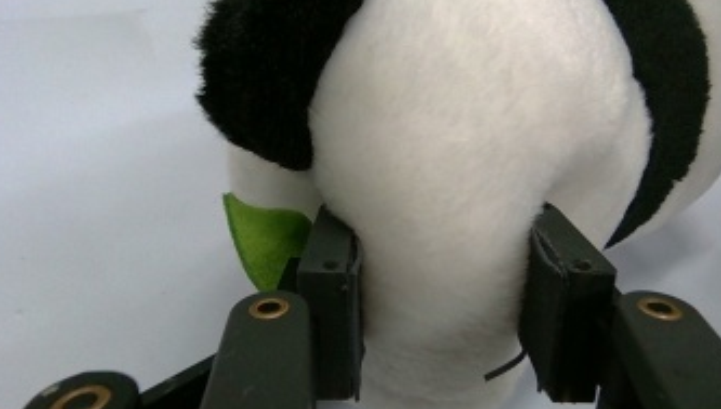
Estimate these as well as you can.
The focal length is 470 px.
Question: camera to the green leaf near column 265, row 243 distance pls
Use millimeters. Roughly is fine.
Answer: 116

Question: Straight-line distance, the green leaf near column 265, row 243 to the point at column 341, row 349 in millimeters? Roughly is fine.
Answer: 46

Question: Say the depth of the black ear near column 276, row 46. Use millimeters. Roughly is fine.
Answer: 96

Question: checking depth order, the point at column 198, row 252 or the point at column 341, row 349 nearer the camera?
Answer: point at column 341, row 349

Question: How far from the camera would you say the point at column 61, row 9 is in millimeters? Roughly is fine.
Answer: 263

Question: How far does the point at column 719, row 219 lie from the point of view of this shot in millimeters? Roughly is fine.
Answer: 284

Question: What is the distance between the camera and the point at column 9, row 68 in millimeters? Roughly is fine.
Answer: 229

